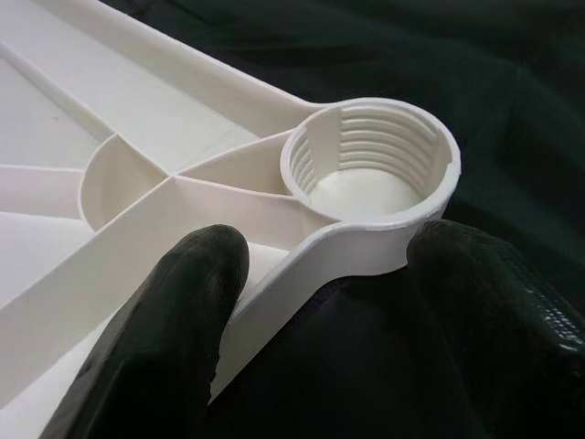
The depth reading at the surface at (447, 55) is 164 millimeters.
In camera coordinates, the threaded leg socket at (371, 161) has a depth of 138 millimeters.
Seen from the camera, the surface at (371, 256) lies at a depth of 108 millimeters.
